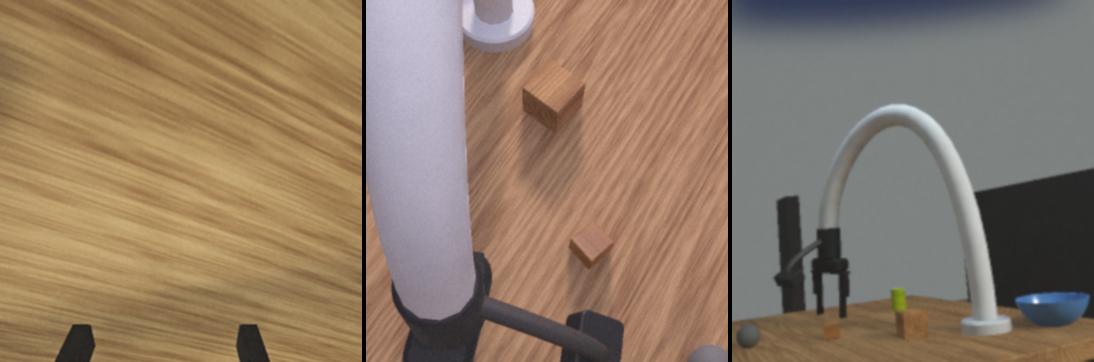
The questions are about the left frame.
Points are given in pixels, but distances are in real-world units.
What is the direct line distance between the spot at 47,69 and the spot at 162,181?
5.3 cm

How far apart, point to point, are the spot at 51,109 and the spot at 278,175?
9.1 cm

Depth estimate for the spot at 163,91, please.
9.8 cm

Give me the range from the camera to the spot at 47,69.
9.4 cm

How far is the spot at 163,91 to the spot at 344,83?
6.7 cm

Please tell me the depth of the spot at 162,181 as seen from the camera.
10.6 cm

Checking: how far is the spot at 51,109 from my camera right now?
9.7 cm

